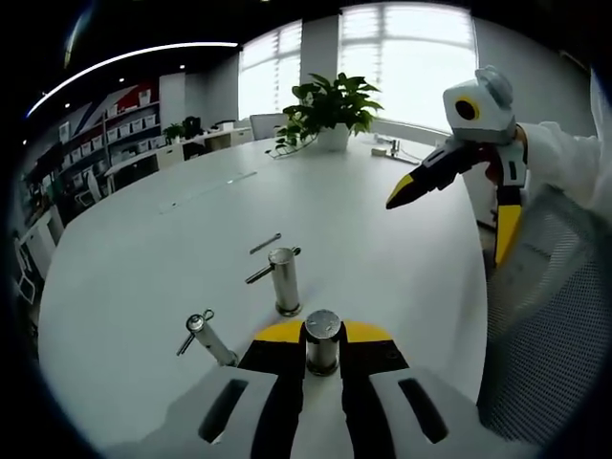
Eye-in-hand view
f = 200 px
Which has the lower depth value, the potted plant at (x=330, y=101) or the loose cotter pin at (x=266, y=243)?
loose cotter pin
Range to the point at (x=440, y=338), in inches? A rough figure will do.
6
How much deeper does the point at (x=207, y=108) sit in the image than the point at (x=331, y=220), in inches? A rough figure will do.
137
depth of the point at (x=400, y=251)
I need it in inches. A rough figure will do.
10
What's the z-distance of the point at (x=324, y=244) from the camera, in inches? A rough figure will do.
11
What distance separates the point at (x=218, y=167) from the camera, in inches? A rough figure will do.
25
